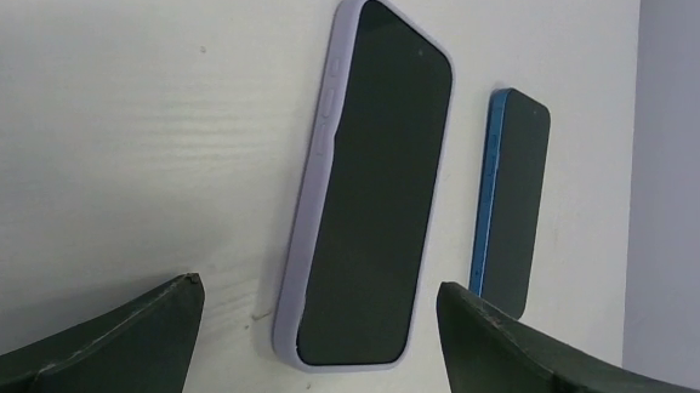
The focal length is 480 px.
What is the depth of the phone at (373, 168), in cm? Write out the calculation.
Real size ≈ 15.1 cm
Opposite edges: (333, 370), (404, 16)
Apparent size = √((404 - 333)² + (370 - 16)²) = 361 px
Distance from the camera = focal length × real size / apparent size = 480 × 15.1 / 361 = 20.1 cm
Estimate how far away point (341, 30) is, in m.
0.18
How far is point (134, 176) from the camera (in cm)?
13.7
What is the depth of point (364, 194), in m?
0.20
